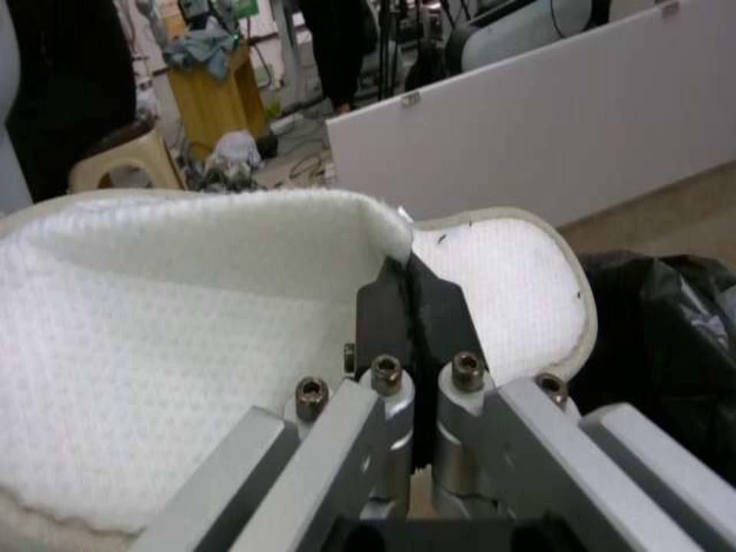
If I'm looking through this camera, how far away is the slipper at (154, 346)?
145 millimetres.
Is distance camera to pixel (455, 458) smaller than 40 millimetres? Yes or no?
No.
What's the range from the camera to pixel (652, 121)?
1077 millimetres.
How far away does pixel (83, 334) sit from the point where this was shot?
140 millimetres.
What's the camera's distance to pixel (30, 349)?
133 millimetres.
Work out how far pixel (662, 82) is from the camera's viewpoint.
1043 millimetres.
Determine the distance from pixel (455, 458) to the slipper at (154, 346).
119 millimetres.
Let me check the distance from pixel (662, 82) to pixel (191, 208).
1321 millimetres.
